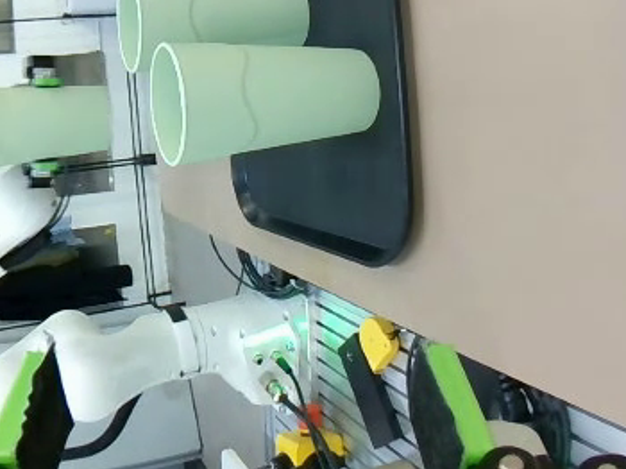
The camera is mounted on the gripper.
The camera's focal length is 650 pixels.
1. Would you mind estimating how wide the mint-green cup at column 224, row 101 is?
2.8 in.
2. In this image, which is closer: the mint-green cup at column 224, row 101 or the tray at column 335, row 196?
The mint-green cup.
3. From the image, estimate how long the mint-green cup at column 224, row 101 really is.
6.8 in.
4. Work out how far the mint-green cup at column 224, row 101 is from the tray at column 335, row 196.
7.0 in.
